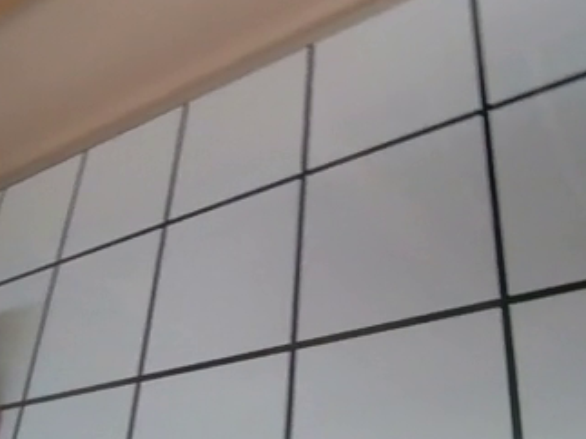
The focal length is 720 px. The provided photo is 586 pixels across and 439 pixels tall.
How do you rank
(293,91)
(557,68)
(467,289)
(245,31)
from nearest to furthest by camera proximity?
(467,289) → (557,68) → (293,91) → (245,31)

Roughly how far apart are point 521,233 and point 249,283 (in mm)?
140

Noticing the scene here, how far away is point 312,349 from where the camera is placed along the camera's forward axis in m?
0.32

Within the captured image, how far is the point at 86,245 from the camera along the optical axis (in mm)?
473

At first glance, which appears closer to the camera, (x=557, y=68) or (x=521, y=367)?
(x=521, y=367)

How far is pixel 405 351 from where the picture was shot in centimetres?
29.7

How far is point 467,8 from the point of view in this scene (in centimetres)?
38.0

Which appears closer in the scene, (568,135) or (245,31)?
(568,135)

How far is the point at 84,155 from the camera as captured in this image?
53.8 centimetres

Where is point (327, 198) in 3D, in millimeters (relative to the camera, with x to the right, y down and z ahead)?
(17, -10, 368)

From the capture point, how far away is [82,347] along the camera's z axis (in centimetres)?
42.2

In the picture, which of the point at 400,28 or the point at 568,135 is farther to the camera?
the point at 400,28

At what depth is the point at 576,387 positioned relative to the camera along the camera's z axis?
9.87 inches

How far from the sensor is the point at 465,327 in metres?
0.29

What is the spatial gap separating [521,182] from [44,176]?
15.03 inches

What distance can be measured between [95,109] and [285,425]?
13.06 inches

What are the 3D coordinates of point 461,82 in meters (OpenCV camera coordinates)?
(0.082, -0.066, 0.356)

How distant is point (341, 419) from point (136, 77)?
0.32m

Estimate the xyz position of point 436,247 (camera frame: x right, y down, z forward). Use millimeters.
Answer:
(62, 13, 314)

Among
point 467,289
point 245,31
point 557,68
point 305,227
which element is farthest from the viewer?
point 245,31

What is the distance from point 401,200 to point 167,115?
0.712 ft

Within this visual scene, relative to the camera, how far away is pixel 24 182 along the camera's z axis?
57.2 centimetres

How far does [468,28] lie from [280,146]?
11.7 centimetres
